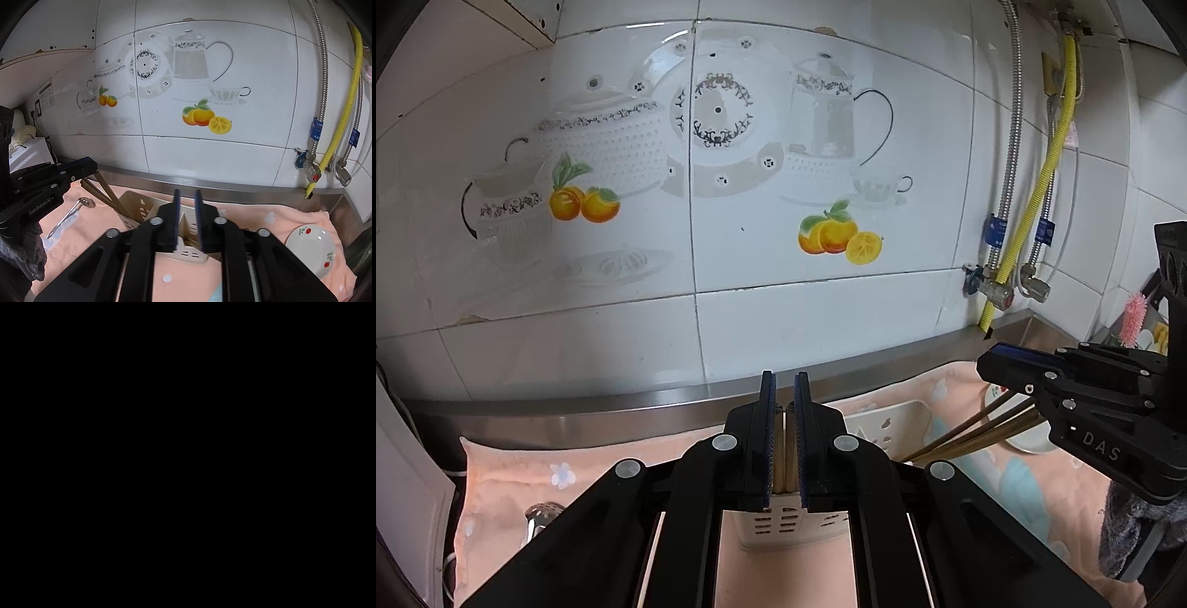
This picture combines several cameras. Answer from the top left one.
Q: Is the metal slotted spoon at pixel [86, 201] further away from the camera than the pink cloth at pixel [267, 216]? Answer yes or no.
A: Yes.
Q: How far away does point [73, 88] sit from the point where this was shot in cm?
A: 29.6
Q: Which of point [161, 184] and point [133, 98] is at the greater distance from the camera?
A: point [161, 184]
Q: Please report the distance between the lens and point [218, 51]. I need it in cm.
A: 19.9
